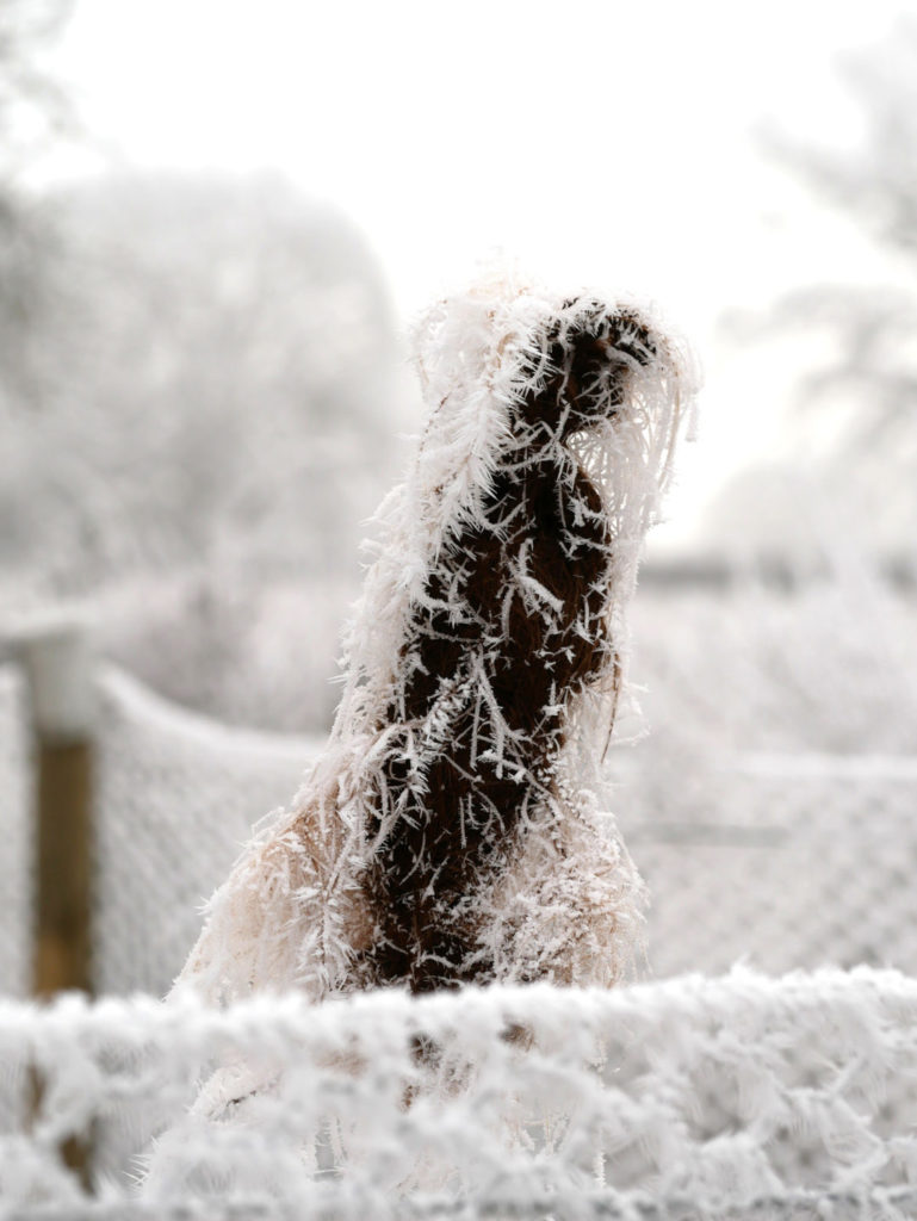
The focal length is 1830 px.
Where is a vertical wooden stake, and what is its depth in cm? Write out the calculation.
Pixel: (59, 823)
Edge pixels: (59, 623), (84, 1179)
Size in the image = √((84 − 59)² + (1179 − 623)²) = 557 px
Actual size ≈ 65.0 cm
Depth = focal length × actual size / size in the image = 1830 × 65.0 / 557 = 213.6 cm
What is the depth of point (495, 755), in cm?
80.1
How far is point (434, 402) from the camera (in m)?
0.821
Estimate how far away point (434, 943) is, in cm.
81.7
